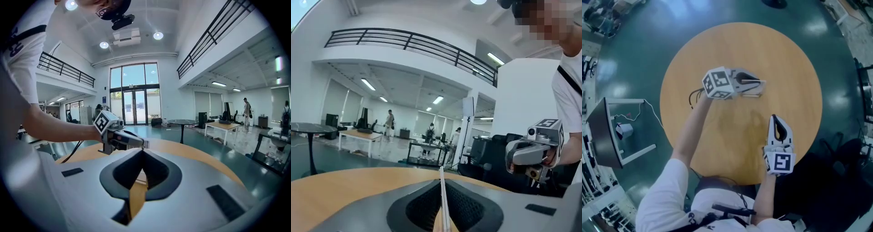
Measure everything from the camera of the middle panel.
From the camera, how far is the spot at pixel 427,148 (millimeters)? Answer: About 2014 mm.
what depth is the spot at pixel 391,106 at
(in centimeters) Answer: It's roughly 529.5 cm from the lens.
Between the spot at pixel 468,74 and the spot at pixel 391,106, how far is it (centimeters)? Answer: My estimate is 455.8 cm.
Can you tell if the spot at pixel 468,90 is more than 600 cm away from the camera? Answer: no
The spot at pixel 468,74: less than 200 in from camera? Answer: yes
